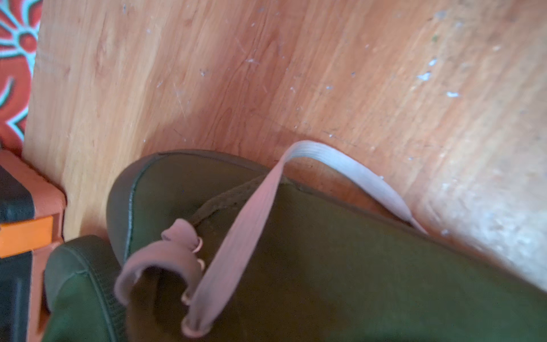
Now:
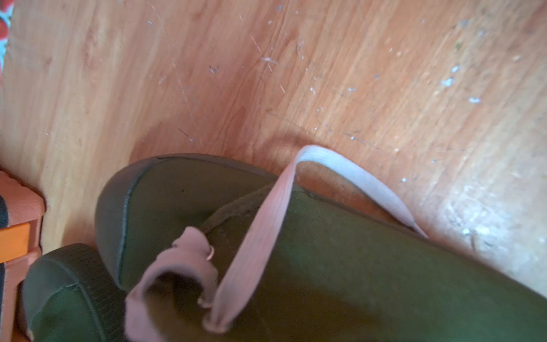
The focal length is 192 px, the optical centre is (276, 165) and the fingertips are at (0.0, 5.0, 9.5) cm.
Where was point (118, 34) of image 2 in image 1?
[123, 43]
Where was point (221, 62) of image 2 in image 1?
[210, 65]
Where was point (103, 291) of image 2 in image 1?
[109, 279]
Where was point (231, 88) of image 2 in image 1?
[218, 90]
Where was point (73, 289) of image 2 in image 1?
[83, 275]
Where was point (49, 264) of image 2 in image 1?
[64, 252]
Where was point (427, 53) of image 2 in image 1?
[403, 47]
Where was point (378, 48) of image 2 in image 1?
[354, 44]
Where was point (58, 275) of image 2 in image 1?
[71, 262]
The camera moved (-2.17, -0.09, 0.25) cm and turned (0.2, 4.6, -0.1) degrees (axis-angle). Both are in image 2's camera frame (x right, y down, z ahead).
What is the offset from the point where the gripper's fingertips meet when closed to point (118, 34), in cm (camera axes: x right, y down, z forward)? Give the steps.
In image 1: (123, 43)
Lens distortion: small
Corrected for the turn = (123, 43) rotated by (-0.2, -4.6, 0.1) degrees = (97, 35)
Parallax in x = 97 - 118 = -21 px
Pixels from centre = 97 - 276 = -179 px
Depth = (focal length * move right - pixels from centre * move ahead) / parallax = (192 * (-2.17) - (-179) * 0.25) / (-21) = (-416.64 - (-44.75)) / (-21) = -371.89 / (-21) = 17.7 cm
Right of the camera ≈ -14.7 cm
Down from the camera ≈ -11.3 cm
From the fingertips = (right, down, depth) - fingertips = (-14.7, -11.3, 17.7) - (0.0, 5.0, 9.5) = (-14.7, -16.3, 8.2) cm
Is that point where the fingertips would close? no
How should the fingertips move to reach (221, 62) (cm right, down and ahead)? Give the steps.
In image 1: (210, 65)
Lens distortion: small
Corrected for the turn = (210, 65) rotated by (-0.2, -4.6, 0.1) degrees = (193, 63)
Parallax in x = 193 - 221 = -28 px
Pixels from centre = 193 - 276 = -83 px
Depth = (focal length * move right - pixels from centre * move ahead) / parallax = (192 * (-2.17) - (-83) * 0.25) / (-28) = (-416.64 - (-20.75)) / (-28) = -395.89 / (-28) = 14.1 cm
Right of the camera ≈ -4.1 cm
Down from the camera ≈ -7.1 cm
From the fingertips = (right, down, depth) - fingertips = (-4.1, -7.1, 14.1) - (0.0, 5.0, 9.5) = (-4.1, -12.1, 4.6) cm
Is that point where the fingertips would close? no
